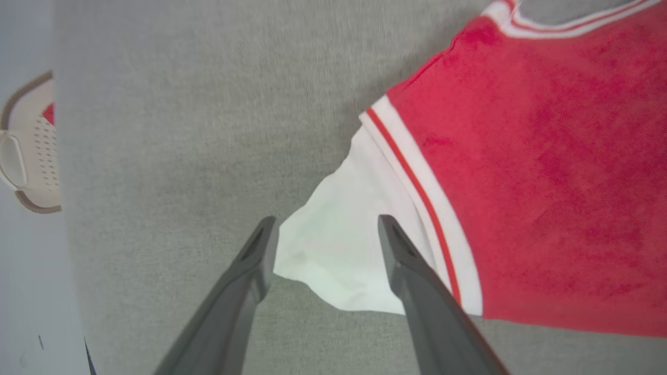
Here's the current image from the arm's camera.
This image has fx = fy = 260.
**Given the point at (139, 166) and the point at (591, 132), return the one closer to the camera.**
The point at (591, 132) is closest.

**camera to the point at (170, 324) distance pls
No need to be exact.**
Depth: 0.19 m.

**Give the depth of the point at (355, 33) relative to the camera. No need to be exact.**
The depth is 0.16 m.

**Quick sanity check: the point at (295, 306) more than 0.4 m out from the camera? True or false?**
False.

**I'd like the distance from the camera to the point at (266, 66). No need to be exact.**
Depth: 0.17 m.

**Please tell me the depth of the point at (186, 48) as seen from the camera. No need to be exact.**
About 0.18 m from the camera.

